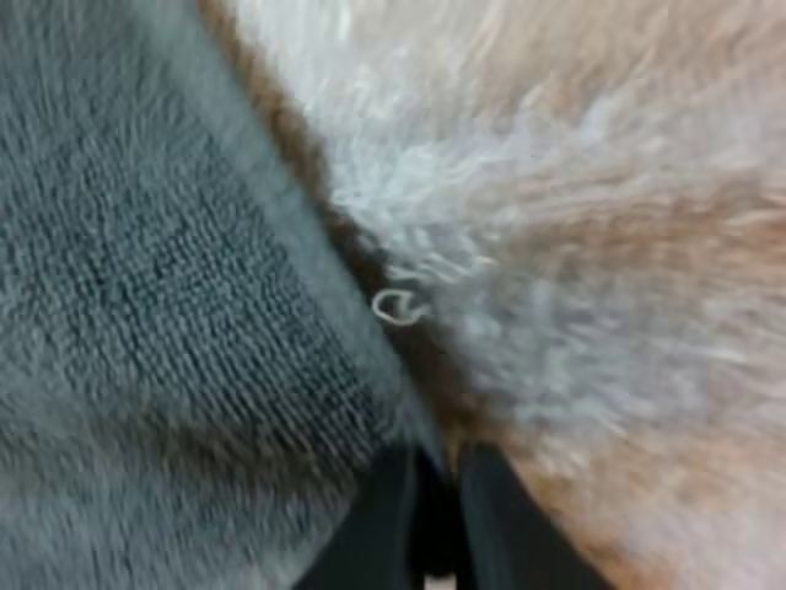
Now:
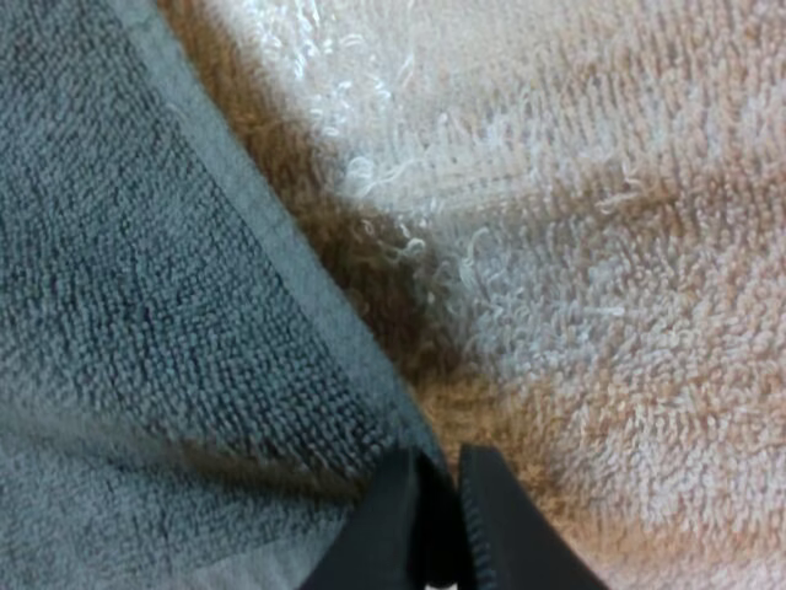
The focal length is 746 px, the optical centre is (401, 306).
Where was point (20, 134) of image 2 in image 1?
out of view
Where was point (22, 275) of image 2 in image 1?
out of view
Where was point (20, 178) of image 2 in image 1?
out of view
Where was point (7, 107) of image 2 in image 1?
out of view
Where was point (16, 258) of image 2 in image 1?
out of view
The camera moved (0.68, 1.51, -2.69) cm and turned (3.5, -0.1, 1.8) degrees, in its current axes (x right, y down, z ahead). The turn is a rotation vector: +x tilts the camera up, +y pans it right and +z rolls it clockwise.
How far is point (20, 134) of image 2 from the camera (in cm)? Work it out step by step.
Same point in image 1: out of view, so can't triangulate
Estimated depth ~ 13.6 cm
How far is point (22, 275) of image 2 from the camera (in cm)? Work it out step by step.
Same point in image 1: out of view, so can't triangulate
Estimated depth ~ 13.6 cm
